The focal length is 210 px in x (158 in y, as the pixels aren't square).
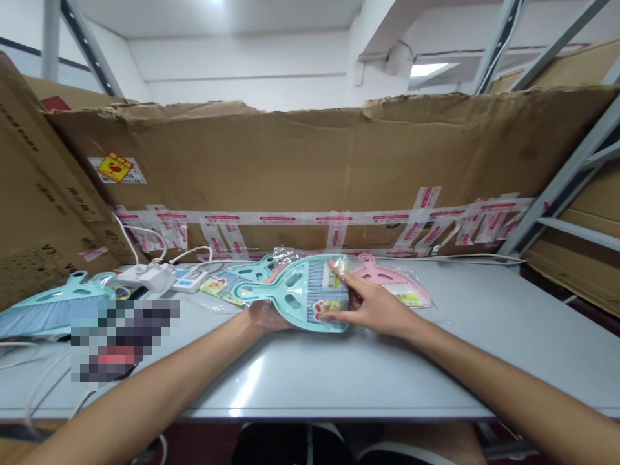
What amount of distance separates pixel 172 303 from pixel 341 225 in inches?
17.24

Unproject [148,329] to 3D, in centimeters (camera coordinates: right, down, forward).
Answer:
(-31.2, 24.8, 38.1)

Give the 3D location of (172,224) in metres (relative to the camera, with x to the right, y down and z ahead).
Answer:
(-0.355, -0.028, 0.515)

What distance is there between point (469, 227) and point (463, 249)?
116mm

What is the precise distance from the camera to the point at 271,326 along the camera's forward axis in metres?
0.336

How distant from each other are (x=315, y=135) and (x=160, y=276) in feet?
1.679

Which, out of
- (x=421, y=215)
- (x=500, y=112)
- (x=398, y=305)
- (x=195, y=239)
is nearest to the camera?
(x=398, y=305)

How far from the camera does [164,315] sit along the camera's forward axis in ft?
1.342

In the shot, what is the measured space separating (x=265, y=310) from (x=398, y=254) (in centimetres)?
44.3

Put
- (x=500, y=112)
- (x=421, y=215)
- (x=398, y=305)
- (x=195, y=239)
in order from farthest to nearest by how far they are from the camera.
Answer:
(x=195, y=239) → (x=421, y=215) → (x=500, y=112) → (x=398, y=305)

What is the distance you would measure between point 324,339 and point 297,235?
1.006 feet

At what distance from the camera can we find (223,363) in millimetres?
292

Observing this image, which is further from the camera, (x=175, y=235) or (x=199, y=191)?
(x=175, y=235)

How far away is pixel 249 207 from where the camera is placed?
46.5 cm

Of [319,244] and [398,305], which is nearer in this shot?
[398,305]

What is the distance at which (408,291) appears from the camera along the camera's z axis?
0.456m

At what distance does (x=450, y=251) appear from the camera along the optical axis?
1.998 ft

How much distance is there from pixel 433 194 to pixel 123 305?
26.63 inches

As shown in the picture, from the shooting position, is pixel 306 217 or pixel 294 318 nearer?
pixel 294 318

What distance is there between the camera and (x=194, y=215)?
48.8 centimetres

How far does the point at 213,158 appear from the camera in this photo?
1.294 ft

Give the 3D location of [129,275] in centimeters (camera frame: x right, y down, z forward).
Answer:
(-45.6, 14.2, 49.9)

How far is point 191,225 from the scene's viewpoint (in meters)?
0.511
